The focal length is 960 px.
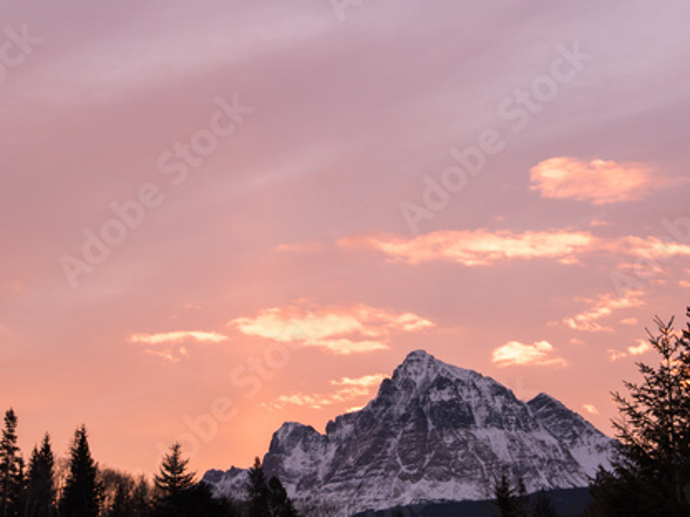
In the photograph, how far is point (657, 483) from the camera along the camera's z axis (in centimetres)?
1778

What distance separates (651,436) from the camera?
18.3 metres

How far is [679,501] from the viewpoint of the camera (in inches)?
683

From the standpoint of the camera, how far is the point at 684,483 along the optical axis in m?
17.7

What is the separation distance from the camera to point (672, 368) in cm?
1922

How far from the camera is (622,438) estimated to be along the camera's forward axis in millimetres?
18369

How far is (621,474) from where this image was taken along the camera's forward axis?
18.1m

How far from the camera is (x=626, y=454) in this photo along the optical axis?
18.3 metres
